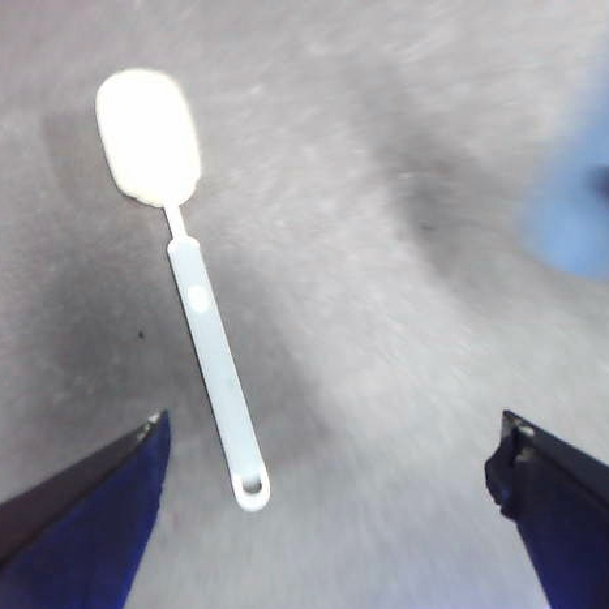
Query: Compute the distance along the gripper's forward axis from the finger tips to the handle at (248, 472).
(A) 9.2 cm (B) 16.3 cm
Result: (B) 16.3 cm
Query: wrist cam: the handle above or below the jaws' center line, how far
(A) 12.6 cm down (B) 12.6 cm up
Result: (A) 12.6 cm down
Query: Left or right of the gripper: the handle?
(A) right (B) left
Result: (B) left
